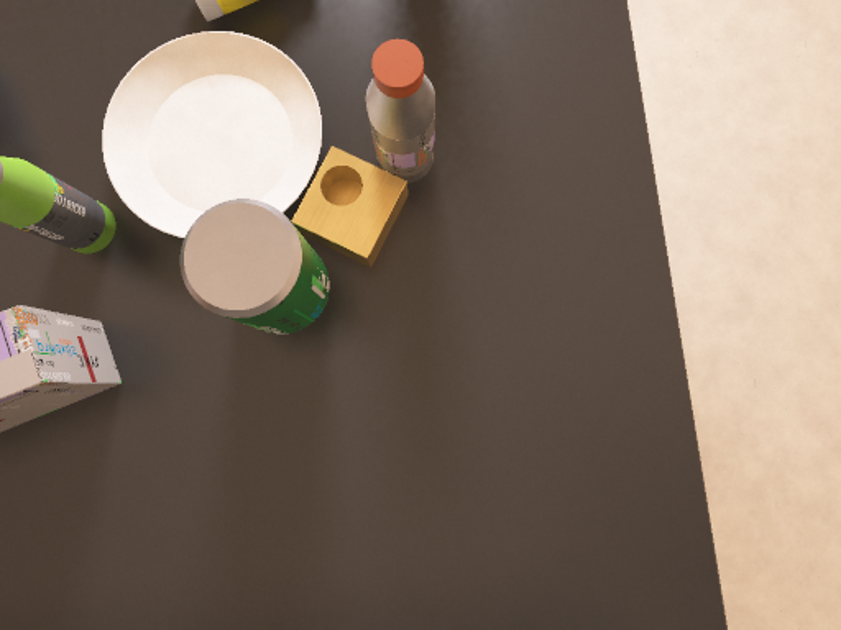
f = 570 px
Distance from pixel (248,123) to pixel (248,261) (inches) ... 7.0 in
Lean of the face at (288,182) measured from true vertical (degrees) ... 60°
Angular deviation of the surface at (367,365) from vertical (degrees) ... 90°
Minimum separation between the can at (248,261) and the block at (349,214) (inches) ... 0.3 in
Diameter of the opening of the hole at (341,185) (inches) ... 1.2 in
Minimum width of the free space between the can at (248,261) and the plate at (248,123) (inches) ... 0.3 in
